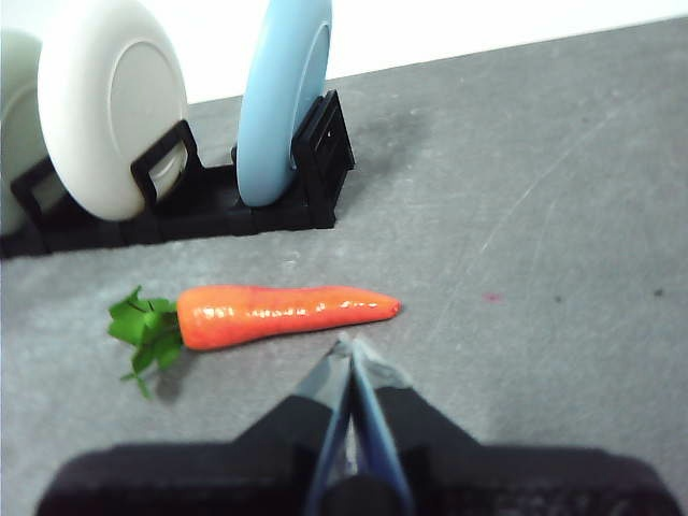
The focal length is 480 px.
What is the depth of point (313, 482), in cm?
7.2
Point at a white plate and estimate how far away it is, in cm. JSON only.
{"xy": [111, 83], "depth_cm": 37.9}
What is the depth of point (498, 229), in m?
0.353
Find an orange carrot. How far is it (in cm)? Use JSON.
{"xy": [220, 316], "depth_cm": 30.2}
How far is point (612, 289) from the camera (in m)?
0.282
